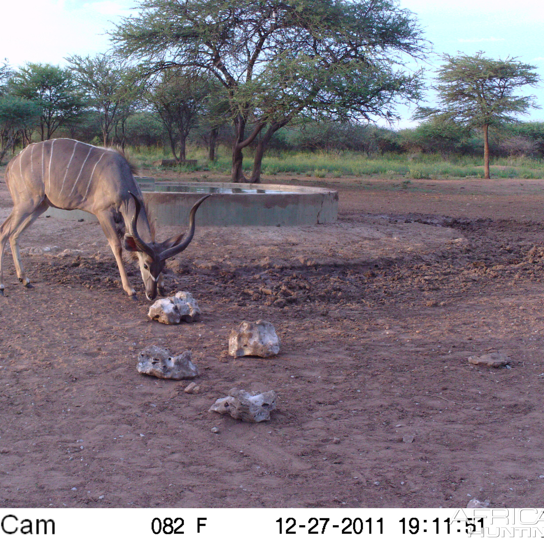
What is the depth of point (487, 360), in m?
4.188
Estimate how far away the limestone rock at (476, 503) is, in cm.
251.0
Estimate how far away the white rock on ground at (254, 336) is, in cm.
437.1
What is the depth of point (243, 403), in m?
3.322
